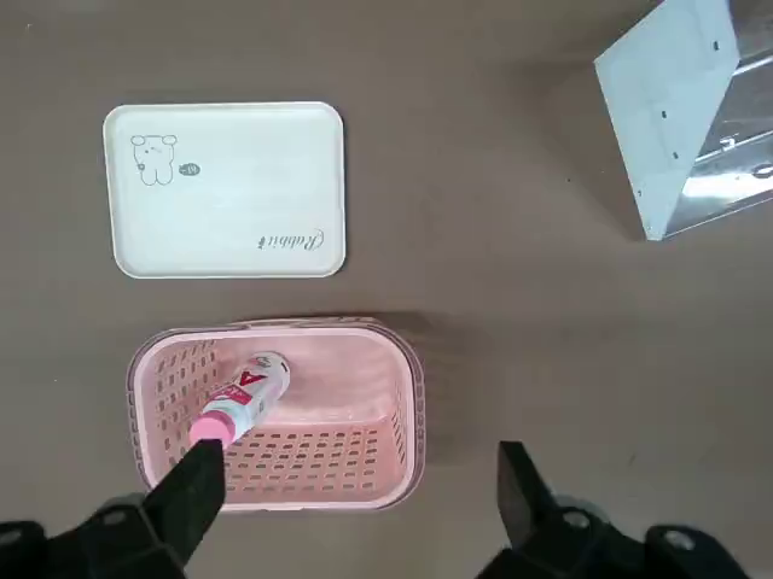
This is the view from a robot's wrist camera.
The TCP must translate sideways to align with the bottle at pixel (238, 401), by 15.2 cm left.
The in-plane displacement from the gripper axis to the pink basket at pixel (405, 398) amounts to 2.0 cm right and 9.4 cm down.
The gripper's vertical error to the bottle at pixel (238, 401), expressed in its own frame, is 9.9 cm down.
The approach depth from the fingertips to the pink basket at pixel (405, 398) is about 31.3 cm.
